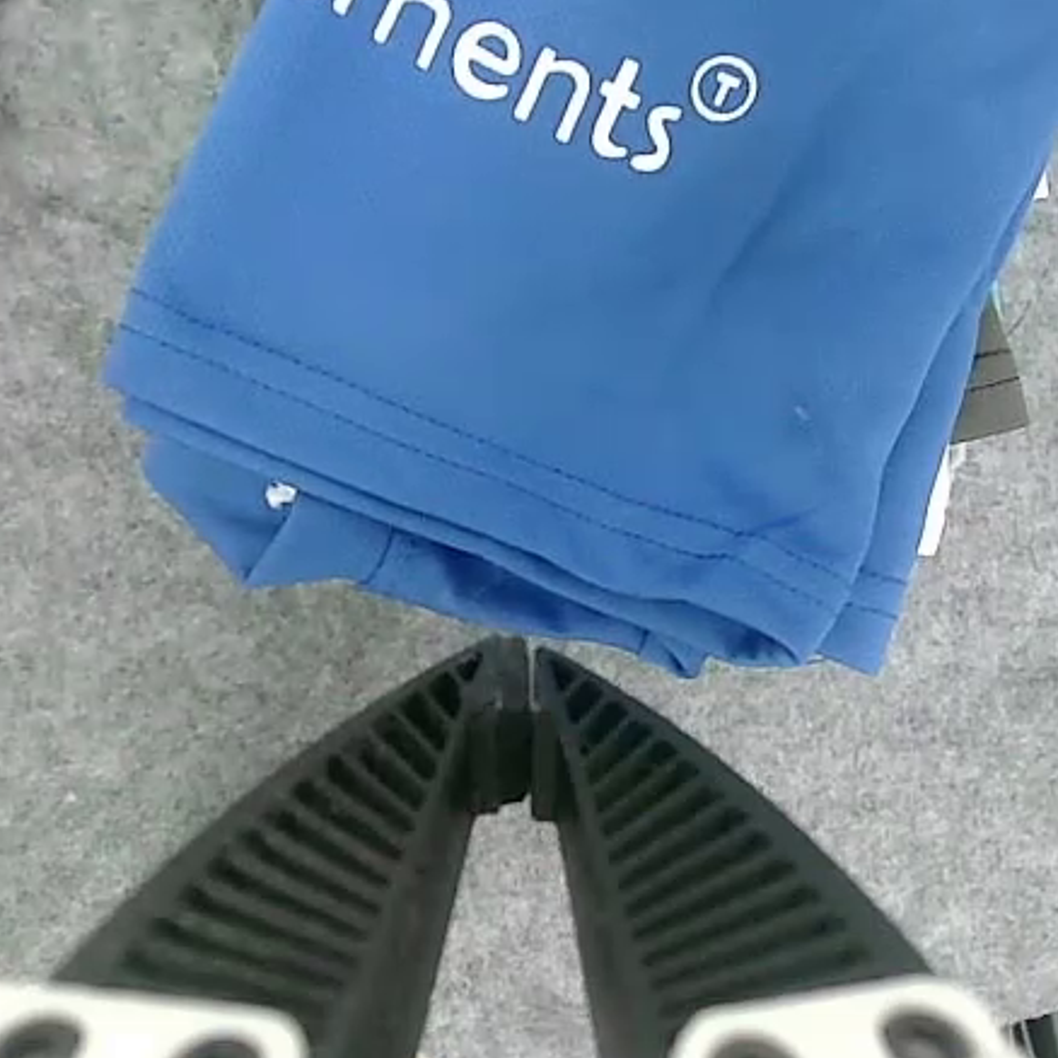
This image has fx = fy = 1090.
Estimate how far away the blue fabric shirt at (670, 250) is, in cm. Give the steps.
Physical span ≈ 15.0 cm
Edge pixels: (195, 151), (977, 314)
Span in the image = sqrt((977 - 195)^2 + (314 - 151)^2) = 799 px
Distance = focal length * physical span / span in the image = 1090 * 15.0 / 799 = 20.5 cm
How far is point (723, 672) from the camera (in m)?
0.297
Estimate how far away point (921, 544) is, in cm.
22.3
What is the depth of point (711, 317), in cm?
20.7
